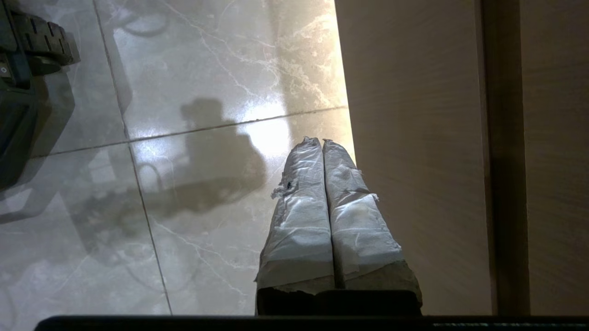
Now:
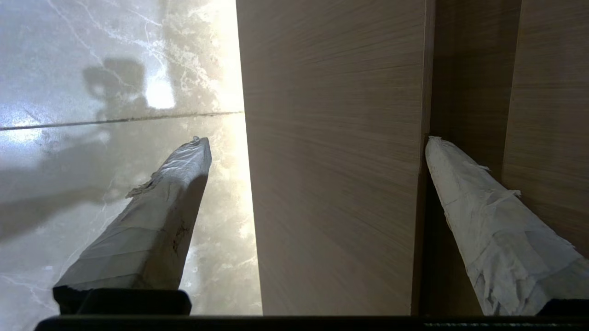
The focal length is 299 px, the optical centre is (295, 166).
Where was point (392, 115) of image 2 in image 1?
[459, 62]
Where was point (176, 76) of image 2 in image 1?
[286, 83]
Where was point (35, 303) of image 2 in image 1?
[198, 259]
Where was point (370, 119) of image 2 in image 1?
[446, 69]
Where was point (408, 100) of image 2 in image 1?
[468, 51]
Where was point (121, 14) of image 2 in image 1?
[247, 43]
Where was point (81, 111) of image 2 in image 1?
[224, 117]
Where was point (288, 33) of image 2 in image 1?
[383, 30]
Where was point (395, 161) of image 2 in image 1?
[464, 90]
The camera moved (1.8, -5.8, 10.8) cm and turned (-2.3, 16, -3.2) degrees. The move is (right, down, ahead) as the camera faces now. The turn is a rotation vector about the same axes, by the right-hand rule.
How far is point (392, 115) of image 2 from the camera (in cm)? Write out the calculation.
Same point in image 1: (459, 62)
Lens distortion: small
Without the rotation = (459, 62) rotated by (2.3, -16, 3.2) degrees = (369, 66)
Shift in y = 66 − 115 = -49 px
Pixels from centre = 66 − 166 = -100 px
Depth = (focal length × move down − pixels from centre × move ahead) / shift = (299 × (-5.8) − (-100) × 10.8) / (-49) = (-1734.2 − (-1080)) / (-49) = -654.2 / (-49) = 13.4 cm
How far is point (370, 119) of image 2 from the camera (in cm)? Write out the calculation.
Same point in image 1: (446, 69)
Lens distortion: small
Without the rotation = (446, 69) rotated by (2.3, -16, 3.2) degrees = (358, 71)
Shift in y = 71 − 119 = -48 px
Pixels from centre = 71 − 166 = -95 px
Depth = (focal length × move down − pixels from centre × move ahead) / shift = (299 × (-5.8) − (-95) × 10.8) / (-48) = (-1734.2 − (-1026)) / (-48) = -708.2 / (-48) = 14.8 cm
